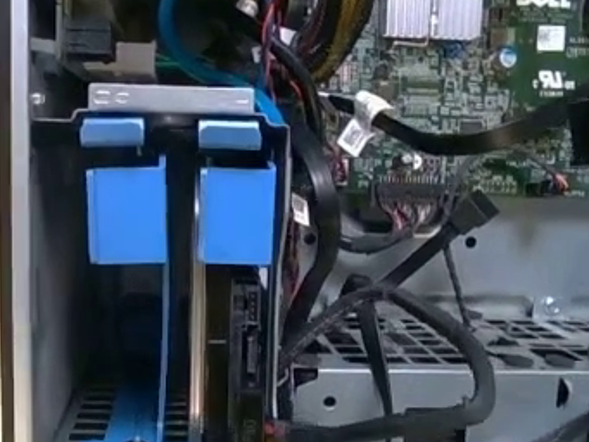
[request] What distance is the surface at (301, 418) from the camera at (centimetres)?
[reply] 25.2 centimetres
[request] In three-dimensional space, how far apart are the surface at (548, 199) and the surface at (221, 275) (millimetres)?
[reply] 223 millimetres
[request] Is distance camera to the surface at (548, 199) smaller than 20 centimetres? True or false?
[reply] false
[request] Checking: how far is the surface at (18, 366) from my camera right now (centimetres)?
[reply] 16.8 centimetres
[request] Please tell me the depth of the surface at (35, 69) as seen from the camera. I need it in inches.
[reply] 7.0 inches
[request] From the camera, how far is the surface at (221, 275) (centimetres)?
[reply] 19.0 centimetres
